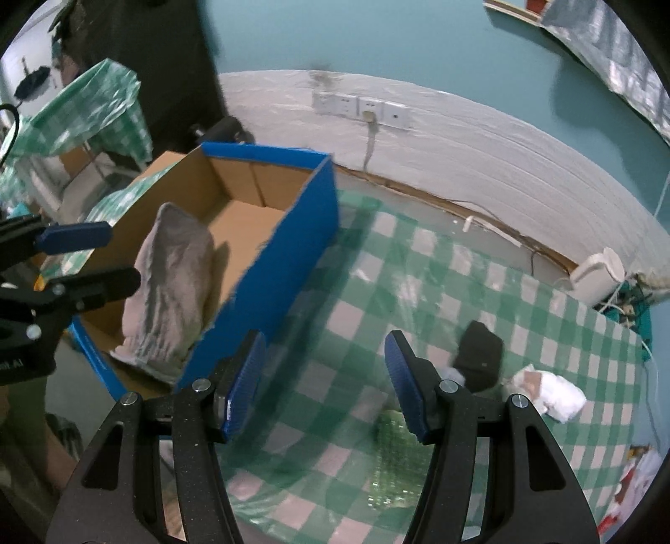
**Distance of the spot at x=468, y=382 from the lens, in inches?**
Estimated at 9 inches.

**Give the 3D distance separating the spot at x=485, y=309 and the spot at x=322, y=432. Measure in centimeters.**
The distance is about 23 centimeters.

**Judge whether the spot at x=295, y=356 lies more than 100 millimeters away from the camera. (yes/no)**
Yes

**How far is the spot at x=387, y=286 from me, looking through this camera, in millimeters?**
286 millimeters, roughly.

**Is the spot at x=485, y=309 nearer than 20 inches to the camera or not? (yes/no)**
Yes

